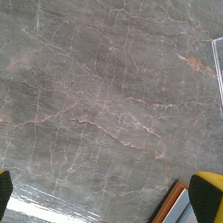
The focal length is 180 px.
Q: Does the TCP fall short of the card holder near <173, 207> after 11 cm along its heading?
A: Nope.
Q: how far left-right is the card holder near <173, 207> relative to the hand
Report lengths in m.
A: About 0.080 m to the right, I think.
